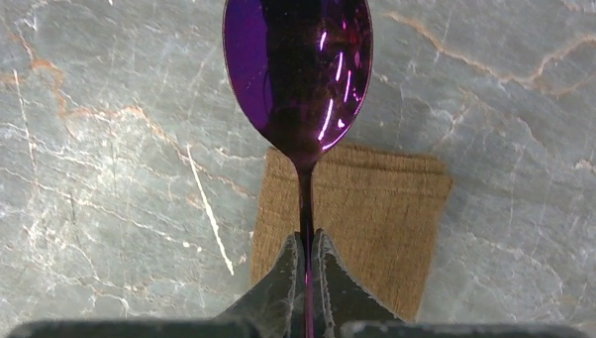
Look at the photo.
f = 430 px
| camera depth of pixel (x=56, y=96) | 21 centimetres |
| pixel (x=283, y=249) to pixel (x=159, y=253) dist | 11 centimetres |
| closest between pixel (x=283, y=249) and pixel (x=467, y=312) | Pixel (x=283, y=249) |
